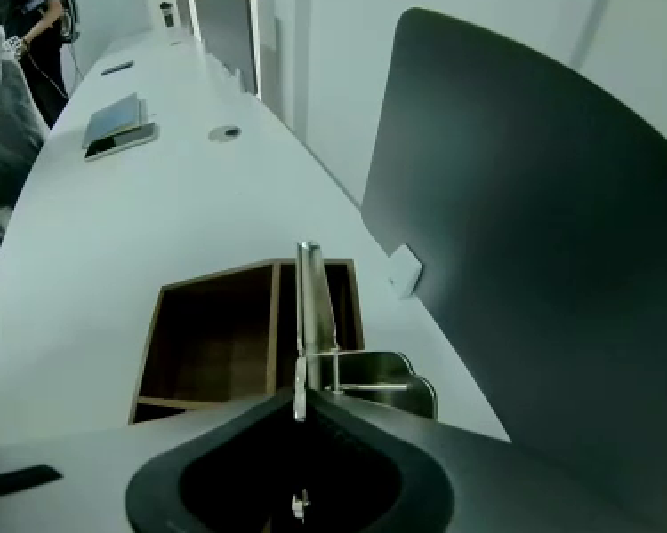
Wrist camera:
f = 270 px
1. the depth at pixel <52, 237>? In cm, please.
29.9
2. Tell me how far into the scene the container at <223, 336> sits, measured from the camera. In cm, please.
25.8
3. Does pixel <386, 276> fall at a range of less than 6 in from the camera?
nope
